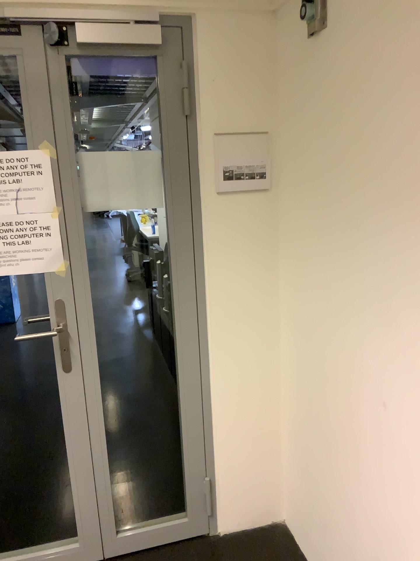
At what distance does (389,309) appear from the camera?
3.95 feet

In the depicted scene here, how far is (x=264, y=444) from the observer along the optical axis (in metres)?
2.03

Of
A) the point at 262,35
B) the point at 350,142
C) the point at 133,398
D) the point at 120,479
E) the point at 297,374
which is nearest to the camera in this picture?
the point at 350,142

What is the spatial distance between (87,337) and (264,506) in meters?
1.12

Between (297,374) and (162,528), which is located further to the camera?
(162,528)

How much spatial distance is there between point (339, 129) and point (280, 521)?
171 centimetres

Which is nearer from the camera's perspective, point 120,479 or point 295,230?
point 295,230

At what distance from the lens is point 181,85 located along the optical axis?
1.66 meters

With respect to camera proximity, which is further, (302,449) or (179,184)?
(302,449)

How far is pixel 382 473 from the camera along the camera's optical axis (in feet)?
4.27

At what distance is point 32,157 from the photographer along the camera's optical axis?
159 centimetres

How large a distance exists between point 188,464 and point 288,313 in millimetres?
769

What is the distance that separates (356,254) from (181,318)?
77cm

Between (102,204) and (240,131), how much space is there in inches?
22.6

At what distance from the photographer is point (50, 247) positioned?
1.65 metres

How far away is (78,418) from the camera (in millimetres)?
1808

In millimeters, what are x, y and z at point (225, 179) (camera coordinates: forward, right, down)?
(1754, 61, -353)

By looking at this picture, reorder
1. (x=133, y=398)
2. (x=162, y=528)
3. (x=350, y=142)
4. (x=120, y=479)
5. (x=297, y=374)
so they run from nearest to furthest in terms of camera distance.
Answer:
(x=350, y=142) → (x=297, y=374) → (x=162, y=528) → (x=120, y=479) → (x=133, y=398)

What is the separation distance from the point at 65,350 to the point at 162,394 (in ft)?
5.72

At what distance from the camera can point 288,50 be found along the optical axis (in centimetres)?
160

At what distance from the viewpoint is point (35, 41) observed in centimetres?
152

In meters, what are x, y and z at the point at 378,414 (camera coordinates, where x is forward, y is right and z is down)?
(1.30, 0.47, 0.39)

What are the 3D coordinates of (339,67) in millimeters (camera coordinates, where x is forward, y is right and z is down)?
(1313, 364, -577)
